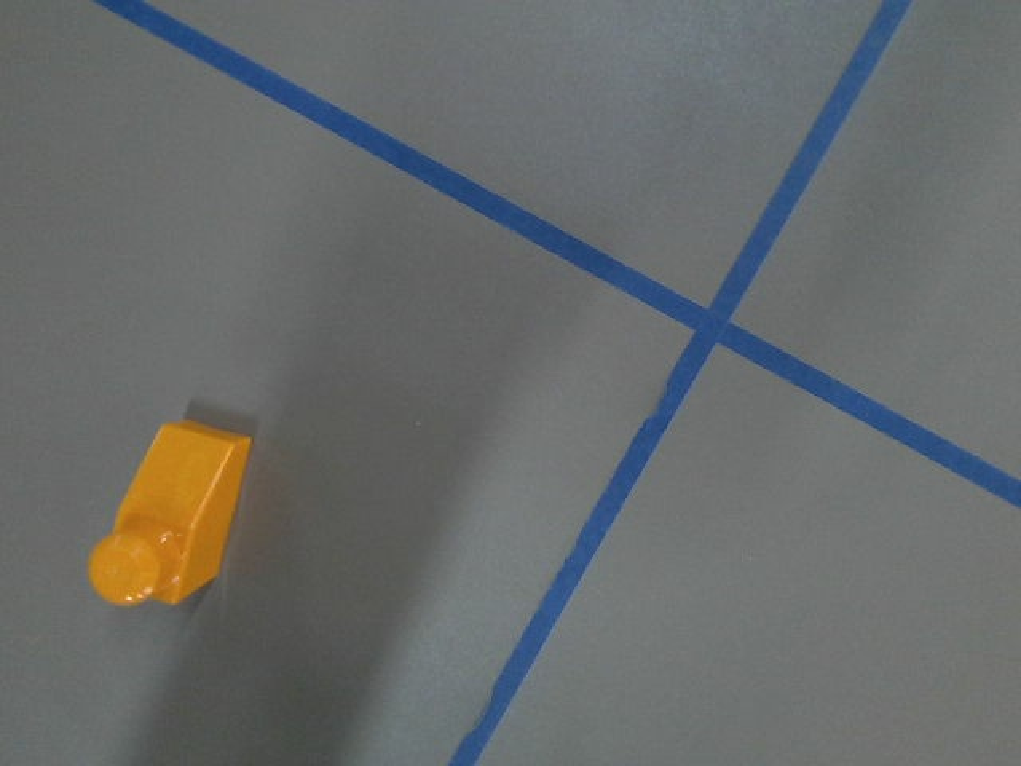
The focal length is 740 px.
How wide is the orange sloped block, so I know how far to open the claw? In centimeters, please. Round it. Reply in plain English.
Answer:
The orange sloped block is approximately 5 cm in width.
